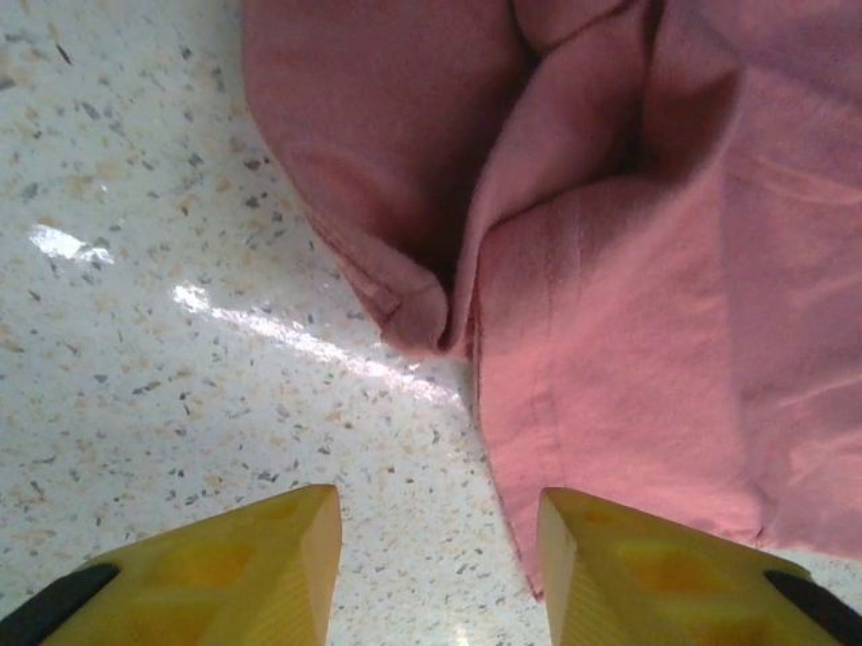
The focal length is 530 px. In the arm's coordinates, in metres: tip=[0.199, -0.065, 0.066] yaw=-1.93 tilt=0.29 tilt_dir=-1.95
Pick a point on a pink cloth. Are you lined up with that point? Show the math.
Pink cloth: pixel (594, 201)
Going straight down, the gripper lands at: (378, 356)
Offset right in the picture ≈ 0.046 m
Offset up in the picture ≈ 0.044 m
Picture right, in the arm's axes = (cos(yaw), sin(yaw)) = (cos(-1.93), sin(-1.93)) = (-0.352, -0.936)
Picture up, in the arm's axes = (-sin(yaw), cos(yaw)) = (0.936, -0.352)
Move = offset right × picture right + offset up × picture up = 0.046 × (-0.352, -0.936) + 0.044 × (0.936, -0.352) = (0.025, -0.059) m
Target = tip + move = (0.199, -0.065) + (0.025, -0.059) = (0.224, -0.124) m
Distance to move = √(0.025² + (-0.059)²) = 0.064 m
Lined up (within 0.02 m)? 0.064 ≥ 0.02, so no
